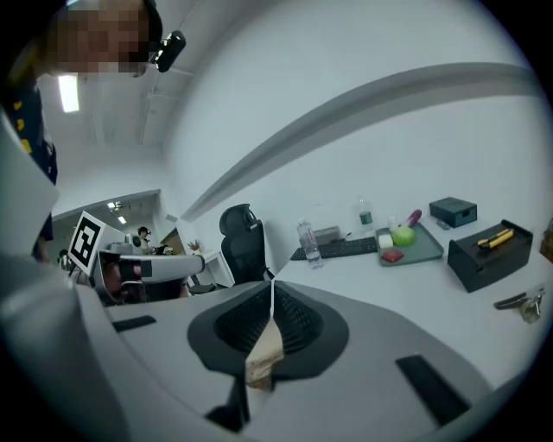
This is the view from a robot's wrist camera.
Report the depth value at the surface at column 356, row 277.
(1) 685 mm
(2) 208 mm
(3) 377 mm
(3)
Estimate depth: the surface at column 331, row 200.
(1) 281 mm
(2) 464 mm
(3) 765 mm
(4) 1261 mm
(3)
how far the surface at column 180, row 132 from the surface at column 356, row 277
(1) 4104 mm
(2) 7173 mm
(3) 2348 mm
(3)
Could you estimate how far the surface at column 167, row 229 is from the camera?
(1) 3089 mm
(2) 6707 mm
(1)
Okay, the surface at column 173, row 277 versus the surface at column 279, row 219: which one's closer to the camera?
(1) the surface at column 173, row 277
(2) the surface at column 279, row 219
(1)
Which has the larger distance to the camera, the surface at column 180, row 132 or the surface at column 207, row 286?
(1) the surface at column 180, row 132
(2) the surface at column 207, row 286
(1)
